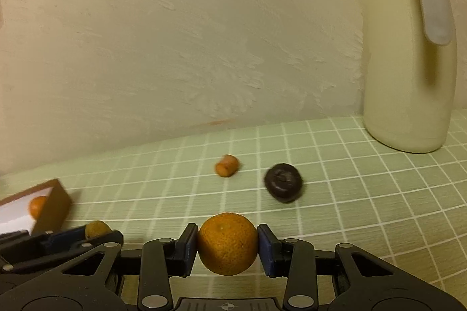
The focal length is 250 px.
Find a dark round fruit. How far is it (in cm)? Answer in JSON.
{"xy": [282, 180], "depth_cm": 23.6}
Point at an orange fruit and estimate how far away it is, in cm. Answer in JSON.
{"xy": [227, 238], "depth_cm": 11.9}
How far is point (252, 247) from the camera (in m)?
0.121
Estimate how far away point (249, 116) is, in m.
0.399
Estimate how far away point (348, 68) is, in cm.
33.1
